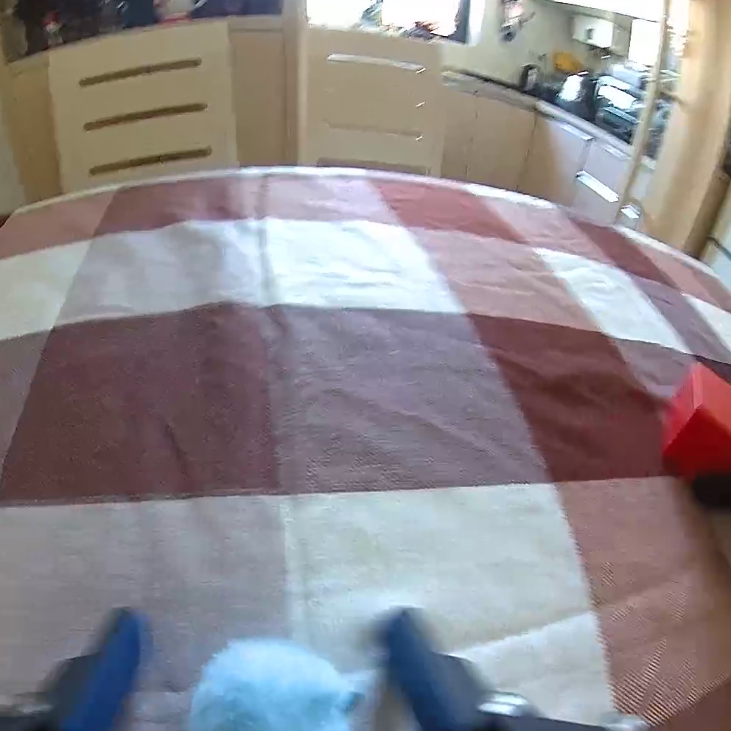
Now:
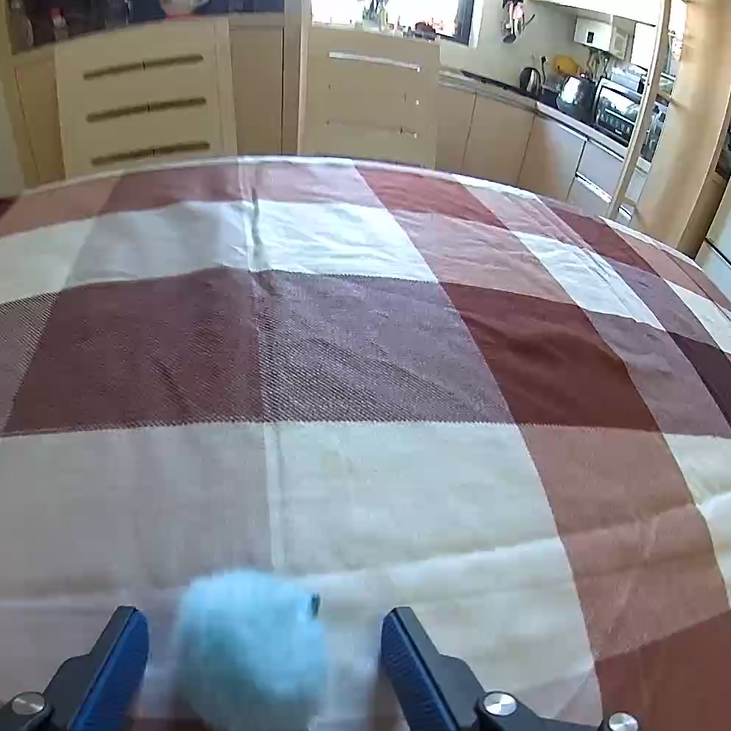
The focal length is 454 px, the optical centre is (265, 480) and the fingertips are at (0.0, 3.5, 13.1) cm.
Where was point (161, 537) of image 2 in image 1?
[170, 633]
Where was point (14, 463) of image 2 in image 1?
[8, 536]
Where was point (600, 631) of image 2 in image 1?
[628, 707]
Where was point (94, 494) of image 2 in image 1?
[97, 580]
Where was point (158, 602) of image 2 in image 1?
[171, 704]
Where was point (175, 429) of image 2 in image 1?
[184, 503]
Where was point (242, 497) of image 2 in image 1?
[259, 587]
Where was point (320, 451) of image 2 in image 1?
[343, 529]
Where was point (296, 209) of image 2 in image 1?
[307, 229]
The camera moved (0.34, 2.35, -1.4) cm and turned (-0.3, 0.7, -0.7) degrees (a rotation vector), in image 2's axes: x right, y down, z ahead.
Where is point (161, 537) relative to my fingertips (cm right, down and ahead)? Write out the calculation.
Same point in image 1: (170, 633)
Lens distortion: small
Corrected for the turn = (170, 633) rotated by (0.3, -0.7, 0.7) degrees = (163, 630)
Disparity in y = 630 - 537 = 93 px
Pixels from centre = 630 - 480 = 150 px
Depth = (focal length · move down - pixels from centre · move ahead) / disparity = (454 · 2.35 - 150 · (-1.4)) / 93 = (1066.9 - (-210)) / 93 = 1276.9 / 93 = 13.7 cm
Right of the camera ≈ -3.3 cm
Down from the camera ≈ 1.8 cm
Offset = (right, down, depth) - fingertips = (-3.3, 1.8, 13.7) - (0.0, 3.5, 13.1) = (-3.3, -1.7, 0.6) cm
Would closing now pinch that exact spot? maybe
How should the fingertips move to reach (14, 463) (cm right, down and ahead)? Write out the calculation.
Same point in image 1: (8, 536)
Lens distortion: too large to triangulate
Depth ≈ 14.2 cm
Right of the camera ≈ -8.8 cm
Down from the camera ≈ -0.6 cm
Offset = (right, down, depth) - fingertips = (-8.8, -0.6, 14.2) - (0.0, 3.5, 13.1) = (-8.8, -4.1, 1.1) cm
Would closing now pinch that exact spot? no
